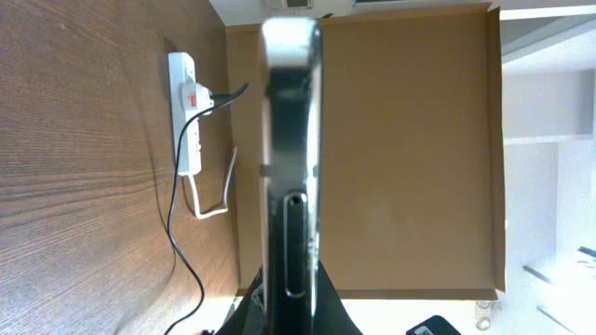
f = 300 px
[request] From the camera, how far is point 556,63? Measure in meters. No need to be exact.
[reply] 1.86 m, roughly.
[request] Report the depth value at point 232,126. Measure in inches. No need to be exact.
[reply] 35 in from the camera.
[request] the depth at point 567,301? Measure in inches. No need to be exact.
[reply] Depth: 87 in.
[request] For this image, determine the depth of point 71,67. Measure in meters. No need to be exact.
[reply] It's 0.28 m away.
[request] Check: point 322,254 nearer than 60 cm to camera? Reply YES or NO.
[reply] NO
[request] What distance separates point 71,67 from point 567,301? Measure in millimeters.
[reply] Just about 3116 mm.
